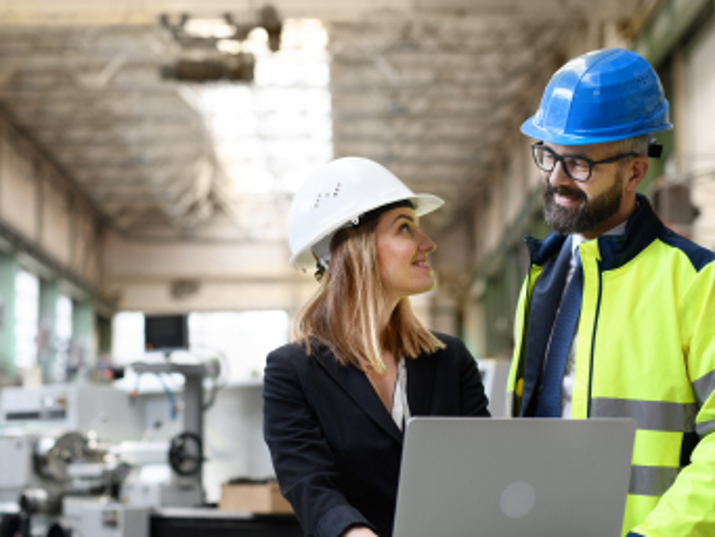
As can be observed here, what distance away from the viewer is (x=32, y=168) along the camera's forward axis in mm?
27713

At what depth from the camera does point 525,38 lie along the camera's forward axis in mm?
20849

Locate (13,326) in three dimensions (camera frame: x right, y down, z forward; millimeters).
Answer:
(-6965, 1169, 26451)

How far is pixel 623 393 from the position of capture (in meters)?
2.63

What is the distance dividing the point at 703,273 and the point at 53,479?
6.72 metres

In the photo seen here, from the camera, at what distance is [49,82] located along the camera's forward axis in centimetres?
2353

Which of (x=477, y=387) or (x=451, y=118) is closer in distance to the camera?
(x=477, y=387)

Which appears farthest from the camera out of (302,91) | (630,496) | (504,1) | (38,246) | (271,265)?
(271,265)

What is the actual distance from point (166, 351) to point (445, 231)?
26112 millimetres

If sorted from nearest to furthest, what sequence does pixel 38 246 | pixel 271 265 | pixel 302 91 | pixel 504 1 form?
pixel 504 1 < pixel 302 91 < pixel 38 246 < pixel 271 265

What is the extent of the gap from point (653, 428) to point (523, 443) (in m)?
0.63

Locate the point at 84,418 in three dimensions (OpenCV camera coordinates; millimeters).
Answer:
(-1846, 1014, 8880)

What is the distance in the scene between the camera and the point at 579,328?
2.75 m

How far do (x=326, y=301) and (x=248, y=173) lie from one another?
26569 mm

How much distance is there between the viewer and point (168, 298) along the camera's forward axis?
33741 millimetres

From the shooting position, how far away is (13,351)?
26238 millimetres

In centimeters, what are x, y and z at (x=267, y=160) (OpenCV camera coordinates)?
(-187, -224, 2711)

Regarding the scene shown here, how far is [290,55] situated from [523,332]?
728 inches

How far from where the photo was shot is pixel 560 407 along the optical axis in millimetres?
2776

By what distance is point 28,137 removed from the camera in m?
26.8

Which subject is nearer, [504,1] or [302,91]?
[504,1]

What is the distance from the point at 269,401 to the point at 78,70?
20167 mm
